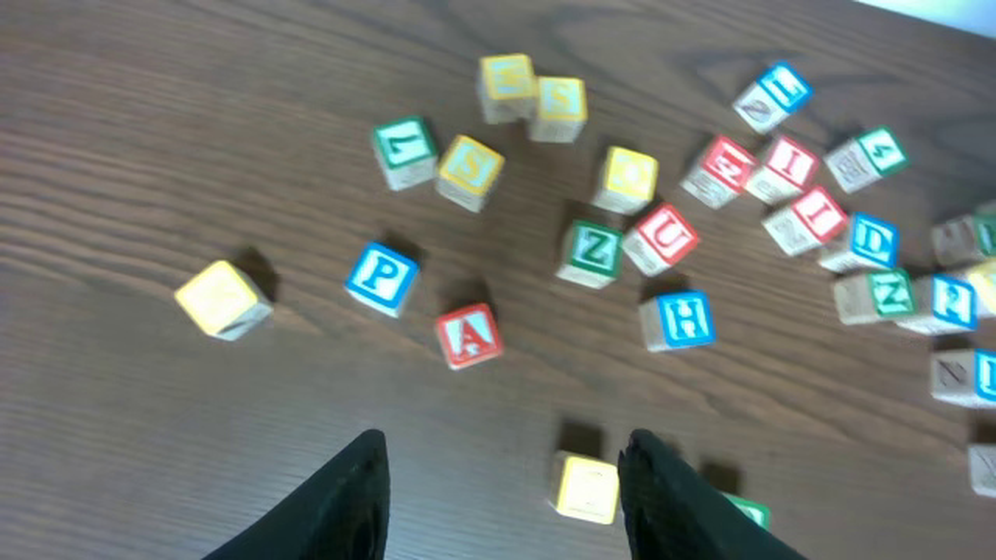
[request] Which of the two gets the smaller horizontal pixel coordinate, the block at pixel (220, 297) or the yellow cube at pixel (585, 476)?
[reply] The block
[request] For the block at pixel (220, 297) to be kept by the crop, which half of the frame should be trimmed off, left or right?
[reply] Right
